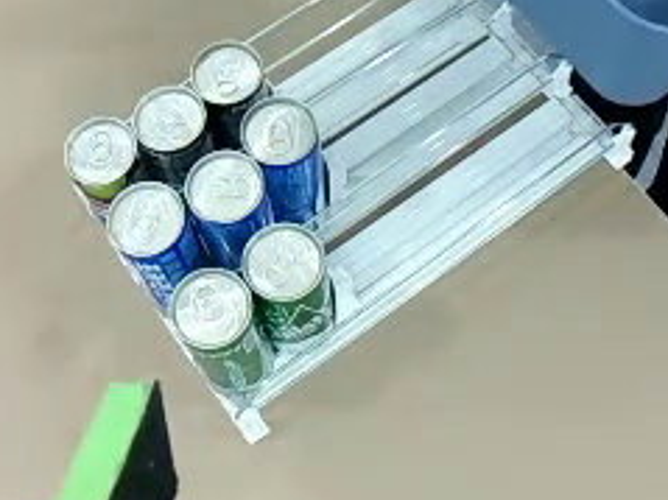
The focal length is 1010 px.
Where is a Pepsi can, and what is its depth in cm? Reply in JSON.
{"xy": [227, 191], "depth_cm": 63.8}
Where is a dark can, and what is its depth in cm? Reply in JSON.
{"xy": [152, 233], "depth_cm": 62.2}
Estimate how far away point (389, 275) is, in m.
0.759
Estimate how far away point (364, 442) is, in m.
0.704
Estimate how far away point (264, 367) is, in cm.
68.5
